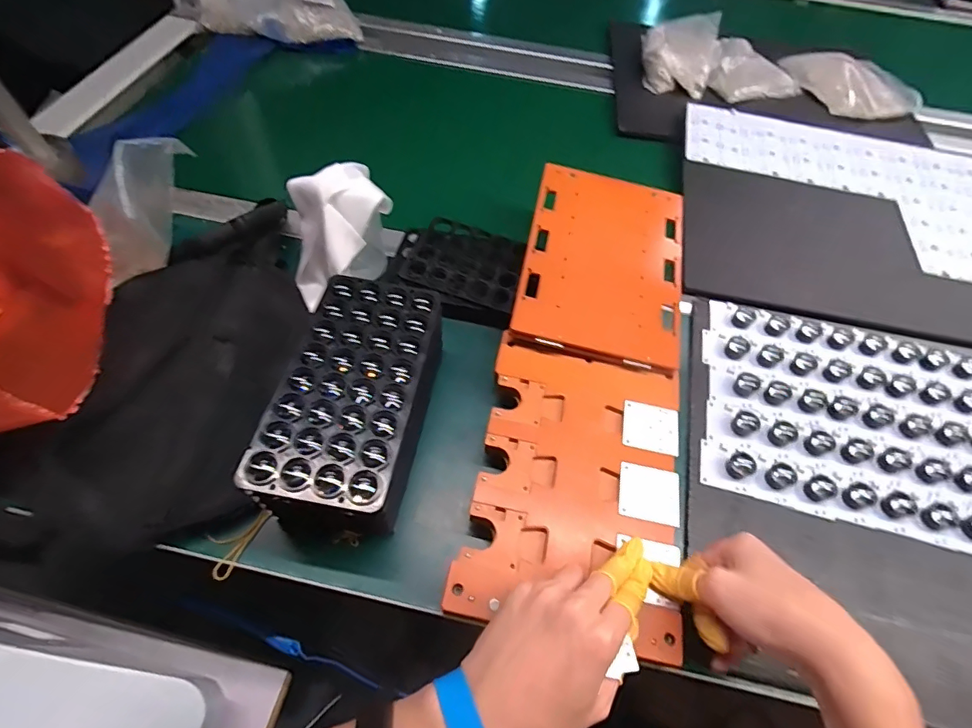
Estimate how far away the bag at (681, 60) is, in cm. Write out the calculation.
Edge pixels: (696, 14), (696, 99)
True span ≈ 14.1 cm
Span in pixels = 99 - 14 = 85 px
Focal length ≈ 480 px
Depth = focal length * true span / span in pixels = 480 * 14.1 / 85 = 79.6 cm
